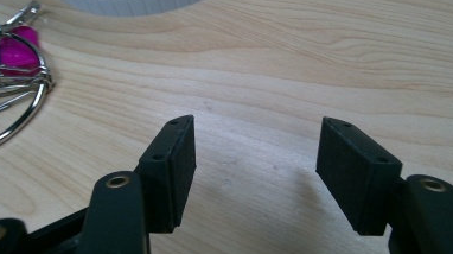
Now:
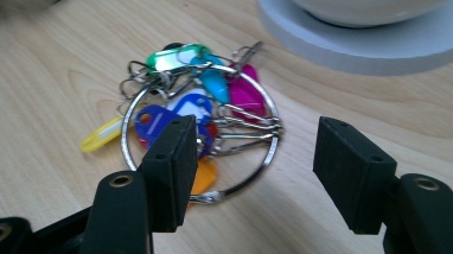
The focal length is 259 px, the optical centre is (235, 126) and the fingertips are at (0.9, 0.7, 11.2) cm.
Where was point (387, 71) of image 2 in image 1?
[158, 7]
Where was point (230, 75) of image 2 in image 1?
out of view
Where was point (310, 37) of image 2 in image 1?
out of view
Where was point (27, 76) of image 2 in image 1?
out of view
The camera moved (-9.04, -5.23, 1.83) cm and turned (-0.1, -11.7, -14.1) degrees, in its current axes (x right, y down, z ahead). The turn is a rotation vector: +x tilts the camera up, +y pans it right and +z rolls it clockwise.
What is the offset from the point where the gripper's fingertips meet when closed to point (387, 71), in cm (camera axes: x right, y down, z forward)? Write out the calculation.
Same point in image 1: (158, 7)
Lens distortion: small
Without the rotation = (158, 7) rotated by (0.1, 11.7, 14.1) degrees = (243, 1)
Disparity in x = 243 - 387 = -144 px
Pixels from centre = 243 - 235 = 8 px
Depth = (focal length × move right - pixels from centre × move ahead) / disparity = (259 × (-9.04) - 8 × 1.83) / (-144) = (-2341.36 - 14.64) / (-144) = -2356 / (-144) = 16.4 cm
Right of the camera = (x - centre x) × depth / focal length = (387 - 235) × 16.4 / 259 = 9.6 cm
Down from the camera = (y - centre y) × depth / focal length = (71 - 126) × 16.4 / 259 = -3.5 cm
Offset = (right, down, depth) - fingertips = (9.6, -3.5, 16.4) - (0.9, 0.7, 11.2) = (8.7, -4.2, 5.2) cm
Would the fingertips close on that exact spot? no
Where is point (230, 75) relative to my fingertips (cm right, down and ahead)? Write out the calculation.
Same point in image 1: out of view, so can't triangulate
Estimated depth ≈ 16.5 cm
Right of the camera = (x - centre x) × depth / focal length = (230 - 235) × 16.5 / 259 = -0.3 cm
Down from the camera = (y - centre y) × depth / focal length = (75 - 126) × 16.5 / 259 = -3.2 cm
Offset = (right, down, depth) - fingertips = (-0.3, -3.2, 16.5) - (0.9, 0.7, 11.2) = (-1.2, -3.9, 5.3) cm
Would the fingertips close on that exact spot? no
